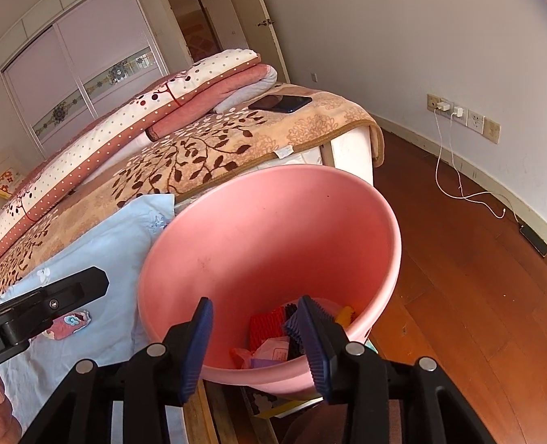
Operator: The surface at <324, 348> vs the pink bin at pixel <243, 245>, which is nearer the lens?
Robot: the surface at <324, 348>
Operator: The surface at <365, 219> — depth?
Robot: 0.217 m
Operator: What distance separates the surface at <351, 389> from the camera?
Robot: 0.062 m
Operator: Which one is more distant from the lens: the surface at <113, 275> or the surface at <414, 387>?
Robot: the surface at <113, 275>
Operator: Camera distance of the surface at <347, 125>?
Robot: 0.428 m
Operator: What's the camera depth reading for the surface at <249, 48>?
Robot: 2.816 m
Operator: Compute the norm of the vector from the surface at <324, 348> to the pink bin at pixel <243, 245>.
Robot: 0.247 m
Operator: I want to know how far the surface at <113, 275> is from the surface at <347, 125>.
Robot: 0.453 m
